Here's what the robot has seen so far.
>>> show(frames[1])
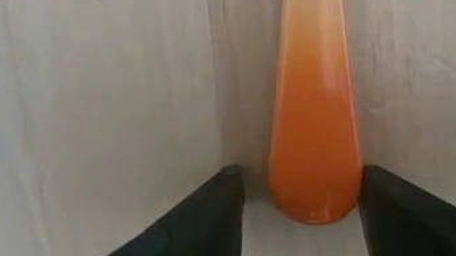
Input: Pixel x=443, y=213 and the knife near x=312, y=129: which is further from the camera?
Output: the knife near x=312, y=129
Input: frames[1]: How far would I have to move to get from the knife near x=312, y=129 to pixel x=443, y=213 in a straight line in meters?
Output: 0.034 meters
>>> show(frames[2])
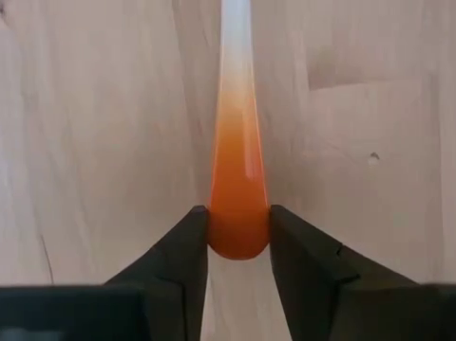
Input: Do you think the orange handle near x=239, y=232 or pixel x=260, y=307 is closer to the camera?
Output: the orange handle near x=239, y=232
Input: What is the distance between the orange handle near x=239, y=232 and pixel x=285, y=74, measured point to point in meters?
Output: 0.056 meters
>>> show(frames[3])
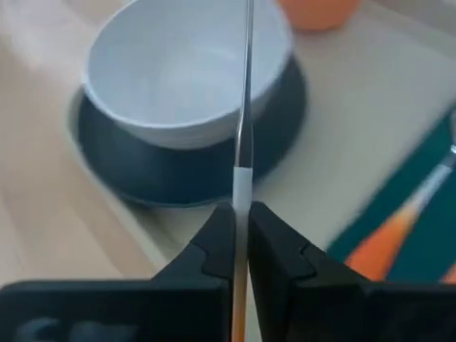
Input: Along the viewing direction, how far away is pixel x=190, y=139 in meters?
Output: 0.204 meters
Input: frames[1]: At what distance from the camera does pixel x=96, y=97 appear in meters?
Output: 0.105 meters
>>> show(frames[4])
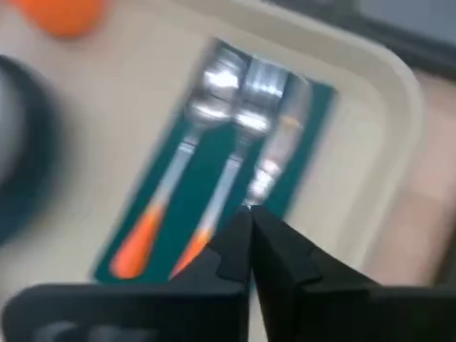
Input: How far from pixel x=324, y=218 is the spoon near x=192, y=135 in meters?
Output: 0.117 meters
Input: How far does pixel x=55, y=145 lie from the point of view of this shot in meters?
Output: 0.260 meters
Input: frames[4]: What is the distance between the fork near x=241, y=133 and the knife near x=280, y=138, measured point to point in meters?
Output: 0.029 meters
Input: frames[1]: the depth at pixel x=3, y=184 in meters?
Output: 0.112 meters
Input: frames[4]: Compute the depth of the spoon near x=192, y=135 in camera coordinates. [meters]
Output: 0.246 meters
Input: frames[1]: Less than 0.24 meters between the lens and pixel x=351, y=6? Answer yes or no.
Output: yes
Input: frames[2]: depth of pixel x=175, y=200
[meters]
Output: 0.117 meters
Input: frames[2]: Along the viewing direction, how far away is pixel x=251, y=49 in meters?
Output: 0.107 meters
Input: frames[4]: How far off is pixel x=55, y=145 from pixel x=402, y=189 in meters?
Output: 0.275 meters
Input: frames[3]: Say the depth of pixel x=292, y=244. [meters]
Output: 0.075 meters
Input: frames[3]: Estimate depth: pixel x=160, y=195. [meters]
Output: 0.215 meters
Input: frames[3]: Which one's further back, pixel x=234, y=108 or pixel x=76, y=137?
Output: pixel x=76, y=137
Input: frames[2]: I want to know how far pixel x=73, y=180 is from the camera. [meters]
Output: 0.116 meters
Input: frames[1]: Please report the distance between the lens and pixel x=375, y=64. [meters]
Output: 0.098 meters
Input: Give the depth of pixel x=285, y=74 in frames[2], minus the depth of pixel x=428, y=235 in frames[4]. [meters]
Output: -0.101 meters
